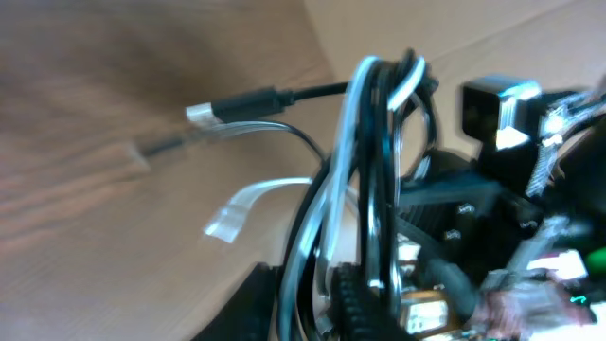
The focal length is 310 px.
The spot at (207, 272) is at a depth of 39.0 cm.
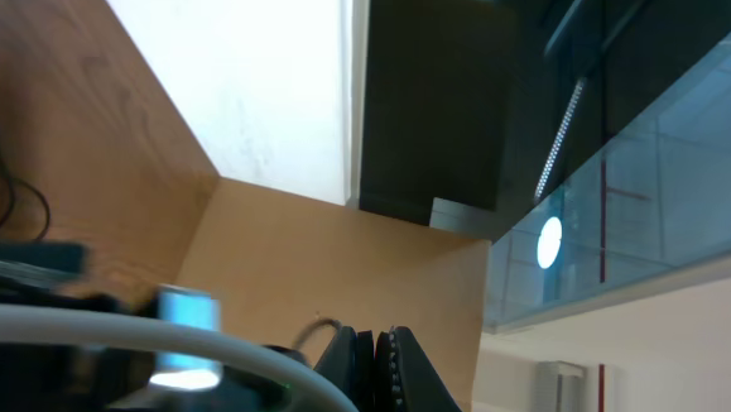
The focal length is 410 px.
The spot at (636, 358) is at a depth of 221.4 cm.
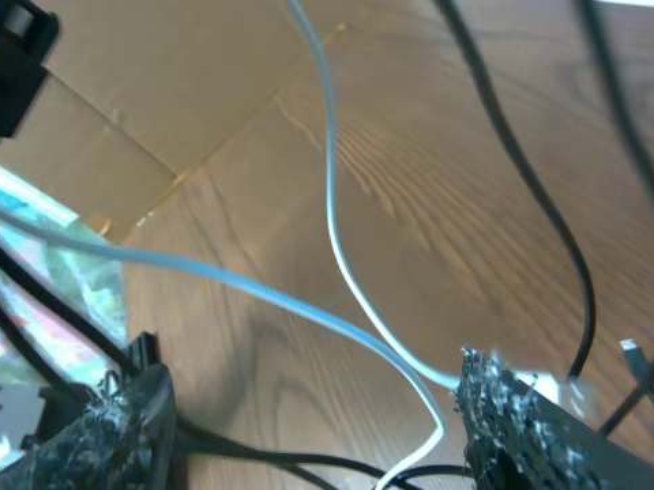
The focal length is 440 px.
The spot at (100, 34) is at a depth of 74.2 cm.
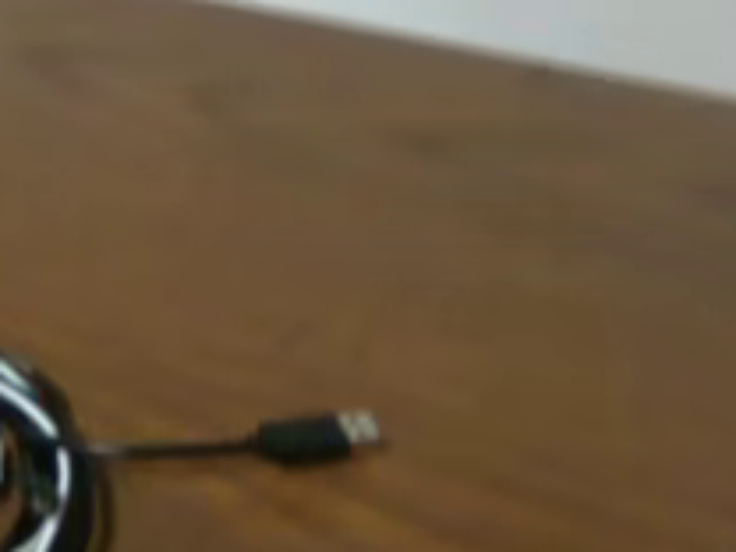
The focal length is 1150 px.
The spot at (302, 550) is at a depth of 35.3 cm.
